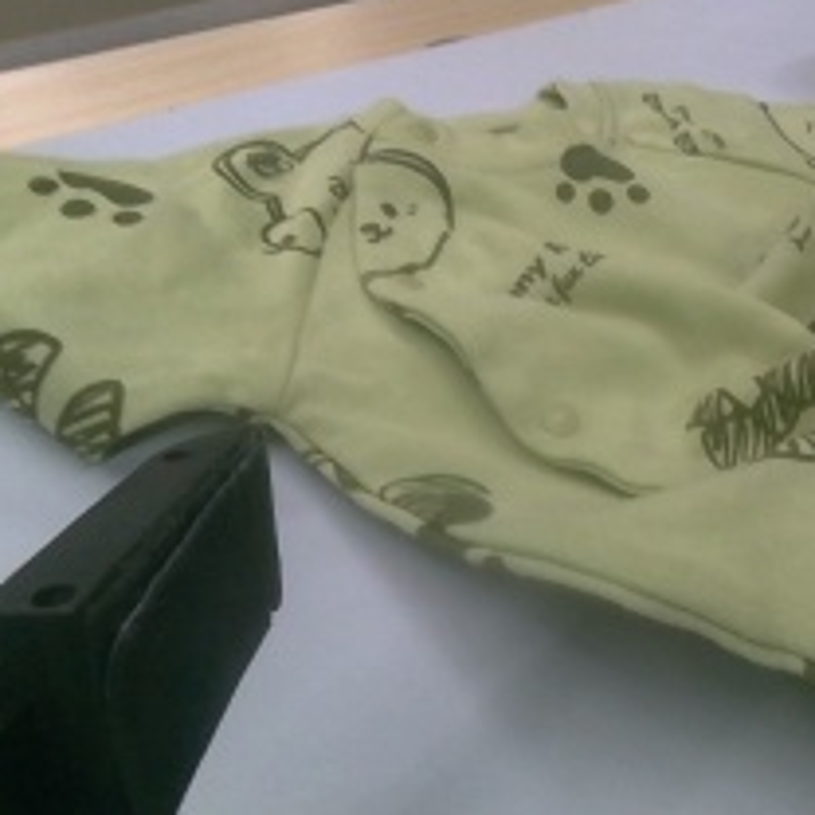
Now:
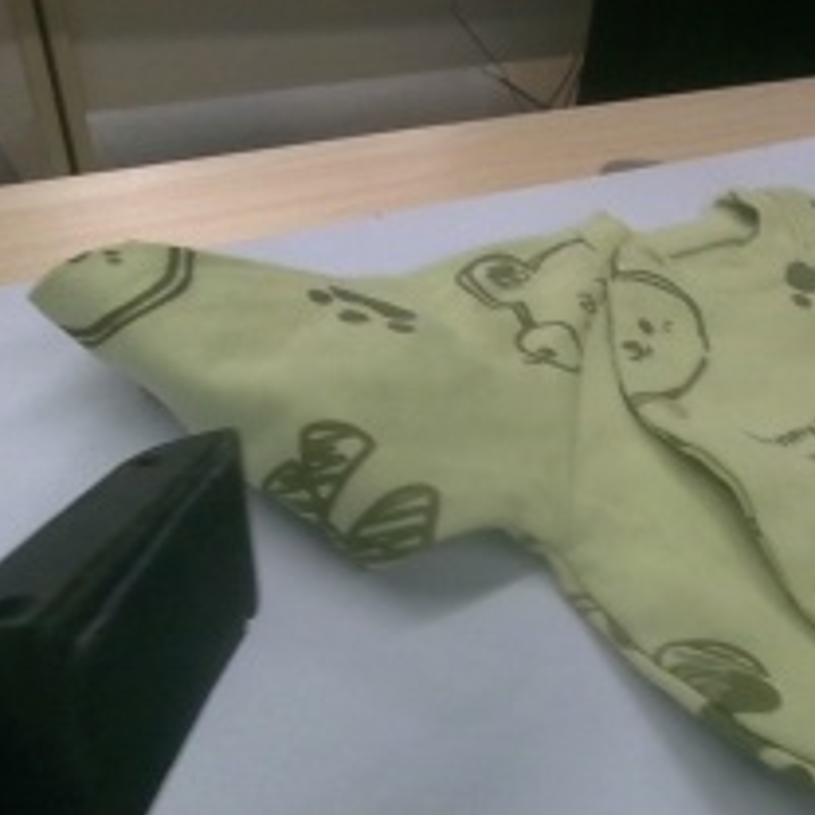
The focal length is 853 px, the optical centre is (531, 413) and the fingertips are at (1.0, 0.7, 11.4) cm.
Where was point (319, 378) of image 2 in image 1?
[13, 289]
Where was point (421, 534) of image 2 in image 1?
[107, 429]
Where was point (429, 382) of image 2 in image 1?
[143, 278]
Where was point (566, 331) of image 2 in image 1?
[311, 216]
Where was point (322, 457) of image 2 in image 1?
[17, 366]
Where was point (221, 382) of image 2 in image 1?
out of view
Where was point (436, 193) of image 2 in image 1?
[246, 84]
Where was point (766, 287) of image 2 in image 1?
[527, 160]
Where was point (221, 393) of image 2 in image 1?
out of view
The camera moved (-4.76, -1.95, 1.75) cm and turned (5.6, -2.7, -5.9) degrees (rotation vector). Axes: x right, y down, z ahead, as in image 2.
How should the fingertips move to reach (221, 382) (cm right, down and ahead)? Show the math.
In image 1: out of view, so can't triangulate
Depth ≈ 18.1 cm
Right of the camera = (x - centre x) × depth / focal length = (221 - 531) × 18.1 / 853 = -6.6 cm
Down from the camera = (y - centre y) × depth / focal length = (382 - 413) × 18.1 / 853 = -0.7 cm
Offset = (right, down, depth) - fingertips = (-6.6, -0.7, 18.1) - (1.0, 0.7, 11.4) = (-7.6, -1.4, 6.7) cm
Between the fingers? no
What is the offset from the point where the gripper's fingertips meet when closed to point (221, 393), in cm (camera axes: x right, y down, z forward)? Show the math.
In image 1: out of view, so can't triangulate
Depth ≈ 18.0 cm
Right of the camera = (x - centre x) × depth / focal length = (221 - 531) × 18.0 / 853 = -6.5 cm
Down from the camera = (y - centre y) × depth / focal length = (393 - 413) × 18.0 / 853 = -0.4 cm
Offset = (right, down, depth) - fingertips = (-6.5, -0.4, 18.0) - (1.0, 0.7, 11.4) = (-7.5, -1.1, 6.6) cm
Between the fingers? no
